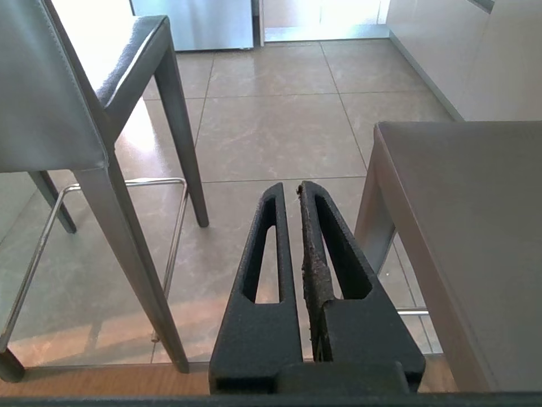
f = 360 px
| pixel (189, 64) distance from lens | 186.9 cm |
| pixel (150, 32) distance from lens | 59.4 cm |
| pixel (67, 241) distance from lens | 100.2 cm |
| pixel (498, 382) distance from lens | 18.8 cm |
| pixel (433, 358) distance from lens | 74.8 cm |
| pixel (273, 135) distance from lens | 136.0 cm |
